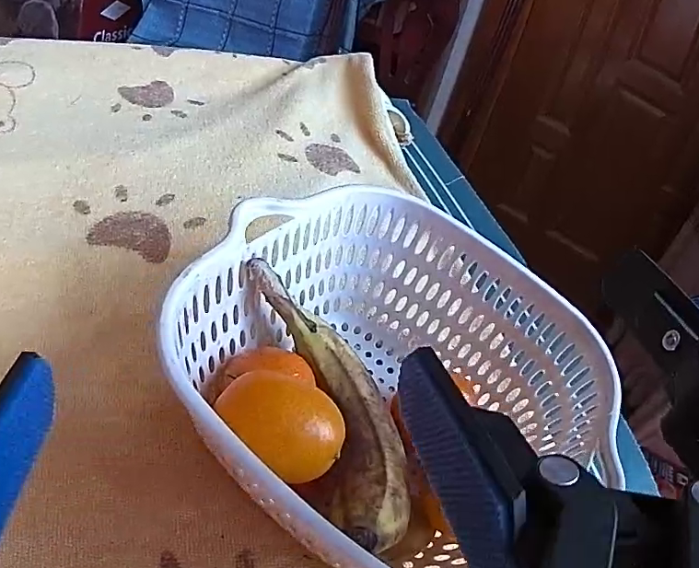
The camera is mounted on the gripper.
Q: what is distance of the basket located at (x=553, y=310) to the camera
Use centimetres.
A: about 26.0 centimetres
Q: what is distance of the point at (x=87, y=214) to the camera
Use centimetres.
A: about 28.8 centimetres
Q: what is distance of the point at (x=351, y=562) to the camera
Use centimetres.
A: about 14.2 centimetres
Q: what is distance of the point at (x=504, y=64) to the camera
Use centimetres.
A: about 144.3 centimetres
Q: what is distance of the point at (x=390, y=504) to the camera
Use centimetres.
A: about 17.8 centimetres
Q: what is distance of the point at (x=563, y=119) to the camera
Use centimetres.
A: about 146.0 centimetres
